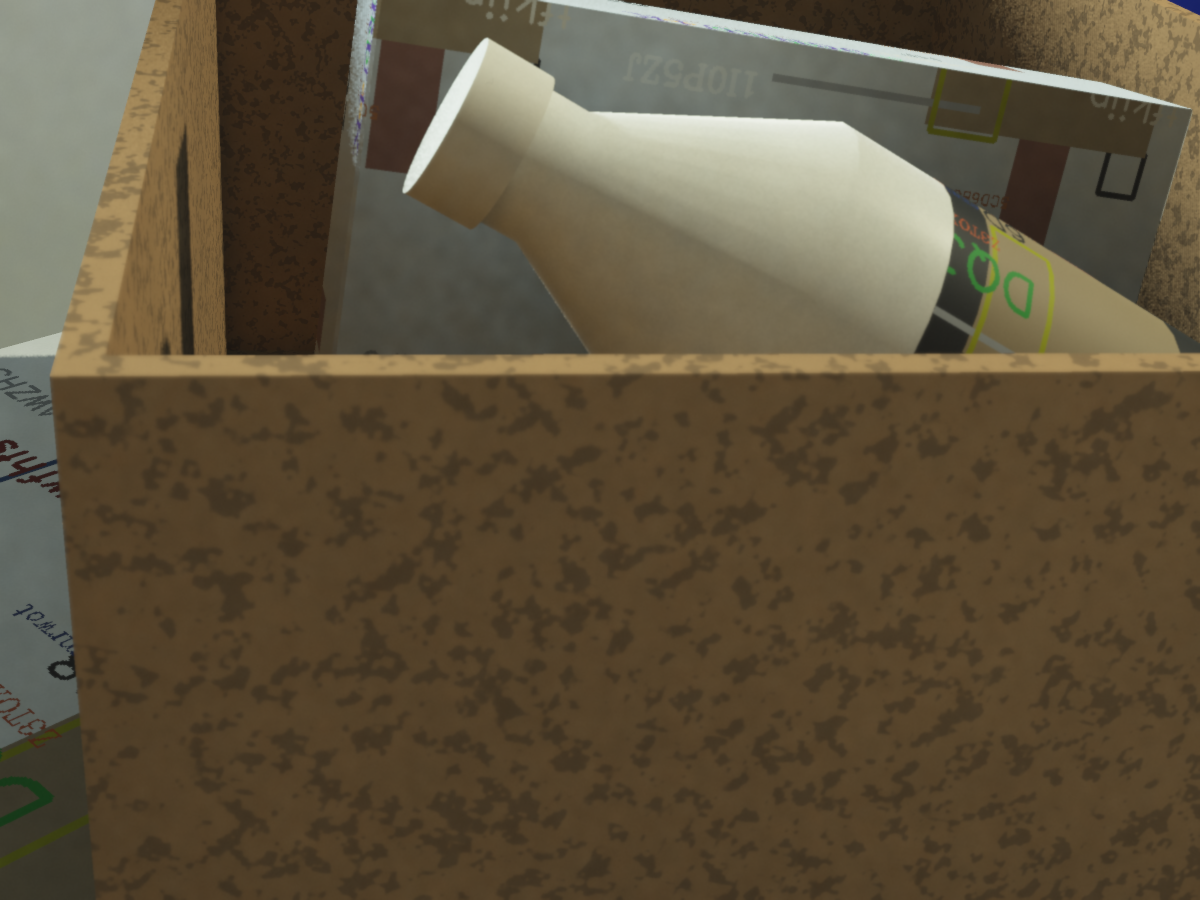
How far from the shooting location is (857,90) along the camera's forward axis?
340 millimetres

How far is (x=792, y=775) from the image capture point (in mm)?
226

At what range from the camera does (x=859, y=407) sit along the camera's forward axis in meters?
0.200

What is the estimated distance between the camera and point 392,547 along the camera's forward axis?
0.647 feet

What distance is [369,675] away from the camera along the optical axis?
206 millimetres

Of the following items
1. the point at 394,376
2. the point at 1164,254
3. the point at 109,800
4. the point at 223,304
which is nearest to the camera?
the point at 394,376

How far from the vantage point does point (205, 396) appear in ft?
0.602

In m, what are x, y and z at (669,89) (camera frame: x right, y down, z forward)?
(0.014, -0.074, 0.331)

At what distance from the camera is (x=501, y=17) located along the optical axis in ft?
1.045

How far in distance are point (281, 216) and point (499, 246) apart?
0.247 meters

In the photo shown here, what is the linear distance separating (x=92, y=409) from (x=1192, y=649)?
153mm

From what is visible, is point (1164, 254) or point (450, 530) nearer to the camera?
point (450, 530)

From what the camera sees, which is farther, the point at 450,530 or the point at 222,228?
the point at 222,228

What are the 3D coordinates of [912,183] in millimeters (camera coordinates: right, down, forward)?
(54, -46, 277)

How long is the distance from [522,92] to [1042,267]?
9.7 centimetres

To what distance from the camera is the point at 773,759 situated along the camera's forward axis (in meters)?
0.224

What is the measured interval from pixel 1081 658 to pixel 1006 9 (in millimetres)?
341

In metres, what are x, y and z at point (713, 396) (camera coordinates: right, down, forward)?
(0.014, -0.007, 0.195)

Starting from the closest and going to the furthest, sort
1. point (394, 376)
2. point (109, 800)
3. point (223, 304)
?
point (394, 376), point (109, 800), point (223, 304)

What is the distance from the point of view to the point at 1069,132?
355 mm

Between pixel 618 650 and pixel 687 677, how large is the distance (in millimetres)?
11

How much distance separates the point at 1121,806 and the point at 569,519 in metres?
0.102

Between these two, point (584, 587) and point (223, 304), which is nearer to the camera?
point (584, 587)
